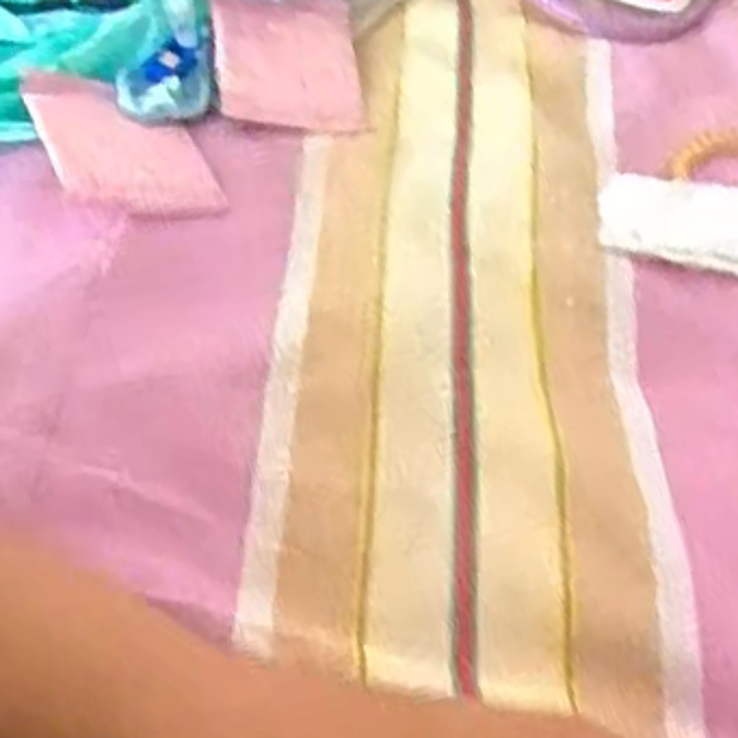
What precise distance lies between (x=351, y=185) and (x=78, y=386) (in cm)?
12.8

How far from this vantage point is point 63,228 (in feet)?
1.349

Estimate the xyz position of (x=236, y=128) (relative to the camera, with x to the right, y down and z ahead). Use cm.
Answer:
(-4.7, -8.6, 45.3)

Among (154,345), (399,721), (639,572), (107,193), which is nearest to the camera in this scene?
(399,721)

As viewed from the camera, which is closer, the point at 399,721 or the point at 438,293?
the point at 399,721

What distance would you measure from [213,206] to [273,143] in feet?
0.139

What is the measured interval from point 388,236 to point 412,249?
0.010 m

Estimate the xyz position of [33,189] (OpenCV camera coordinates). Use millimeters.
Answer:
(-113, -61, 425)

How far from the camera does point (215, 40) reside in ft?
1.502

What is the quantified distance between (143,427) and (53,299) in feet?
0.198

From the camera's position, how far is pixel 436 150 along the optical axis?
1.494 feet

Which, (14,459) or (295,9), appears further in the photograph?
(295,9)

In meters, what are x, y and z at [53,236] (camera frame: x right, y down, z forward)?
(-0.103, -0.043, 0.411)

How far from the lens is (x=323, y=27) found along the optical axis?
0.488 m

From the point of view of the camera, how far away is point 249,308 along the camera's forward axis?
386 millimetres

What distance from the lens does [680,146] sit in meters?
0.470

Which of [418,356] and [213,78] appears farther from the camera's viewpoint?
[213,78]

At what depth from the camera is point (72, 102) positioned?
43.5 centimetres

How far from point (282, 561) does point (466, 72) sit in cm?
22.6

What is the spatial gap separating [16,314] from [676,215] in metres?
0.224

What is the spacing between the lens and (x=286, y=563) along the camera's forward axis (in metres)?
0.340

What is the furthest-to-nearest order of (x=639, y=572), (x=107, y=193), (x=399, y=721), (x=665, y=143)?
(x=665, y=143) → (x=107, y=193) → (x=639, y=572) → (x=399, y=721)

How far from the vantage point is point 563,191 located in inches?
17.49
